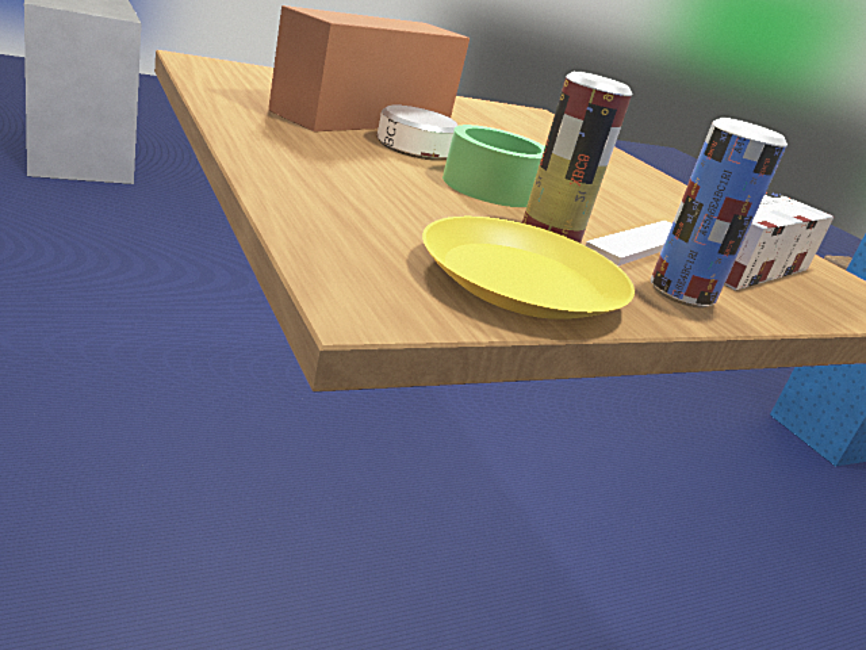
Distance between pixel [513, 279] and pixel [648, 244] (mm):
198 mm
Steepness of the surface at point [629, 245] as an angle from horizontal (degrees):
1 deg
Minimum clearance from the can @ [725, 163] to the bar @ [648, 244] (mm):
29 mm
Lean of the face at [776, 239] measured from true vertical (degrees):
0 deg
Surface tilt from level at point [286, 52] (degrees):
90 deg
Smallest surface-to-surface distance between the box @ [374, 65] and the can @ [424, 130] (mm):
21 mm
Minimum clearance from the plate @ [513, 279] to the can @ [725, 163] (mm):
43 mm
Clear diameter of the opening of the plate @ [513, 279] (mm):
148 mm
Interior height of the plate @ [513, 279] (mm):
14 mm
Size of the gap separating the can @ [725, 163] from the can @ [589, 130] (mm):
66 mm
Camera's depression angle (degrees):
27 deg
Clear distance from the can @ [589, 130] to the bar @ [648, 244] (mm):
4 mm
